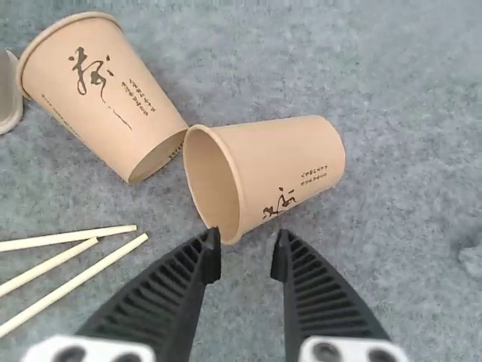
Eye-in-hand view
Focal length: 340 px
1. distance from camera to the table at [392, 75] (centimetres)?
32cm
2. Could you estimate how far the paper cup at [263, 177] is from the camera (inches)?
7in
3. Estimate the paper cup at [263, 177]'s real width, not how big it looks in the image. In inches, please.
2in
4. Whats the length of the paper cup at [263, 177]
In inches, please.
4in
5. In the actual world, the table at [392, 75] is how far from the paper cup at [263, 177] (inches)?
8in
